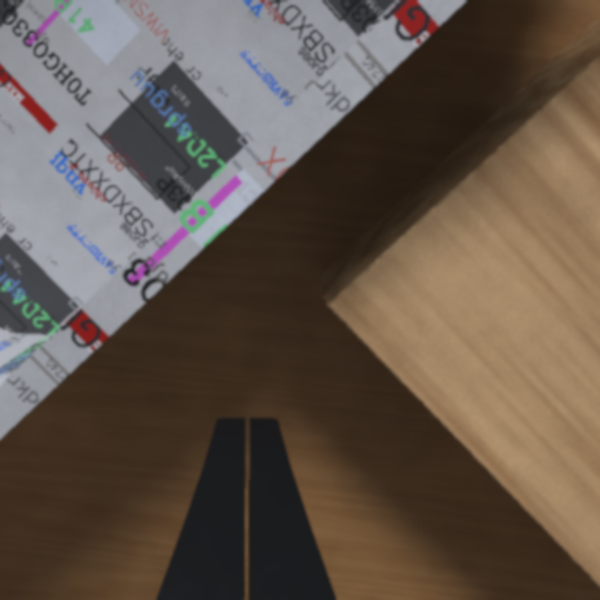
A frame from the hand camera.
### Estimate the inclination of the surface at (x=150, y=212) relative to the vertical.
~90°.

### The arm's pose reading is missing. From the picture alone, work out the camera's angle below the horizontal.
~78°.

